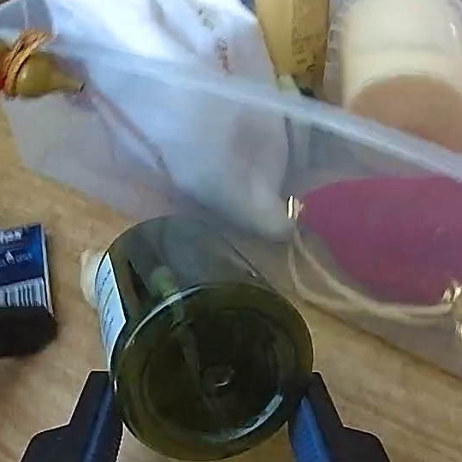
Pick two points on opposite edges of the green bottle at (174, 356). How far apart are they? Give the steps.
Physical span ~ 3.9 cm
Edges: (120, 411), (258, 273)
Span in pixels = sqrt((258 - 120)**2 + (411 - 273)**2) = 195 px
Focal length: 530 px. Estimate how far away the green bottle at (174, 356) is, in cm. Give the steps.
Depth = focal length * physical span / span in pixels = 530 * 3.9 / 195 = 10.6 cm
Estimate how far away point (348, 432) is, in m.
0.09
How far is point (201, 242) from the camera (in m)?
0.12
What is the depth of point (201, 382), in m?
0.10
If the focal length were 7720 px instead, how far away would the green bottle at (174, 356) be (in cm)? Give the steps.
Depth = focal length * physical span / span in pixels = 7720 * 3.9 / 195 = 154.4 cm
